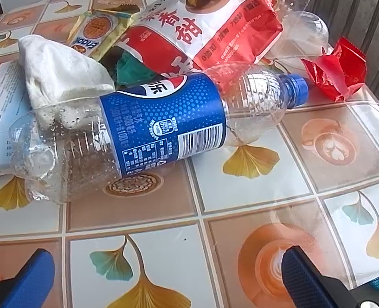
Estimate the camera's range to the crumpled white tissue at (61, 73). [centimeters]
26
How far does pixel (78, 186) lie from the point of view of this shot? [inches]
7
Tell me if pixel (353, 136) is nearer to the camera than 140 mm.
no
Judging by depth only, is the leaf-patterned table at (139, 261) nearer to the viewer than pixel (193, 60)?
yes
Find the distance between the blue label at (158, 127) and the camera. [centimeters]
18
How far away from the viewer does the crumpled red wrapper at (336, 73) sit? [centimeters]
29
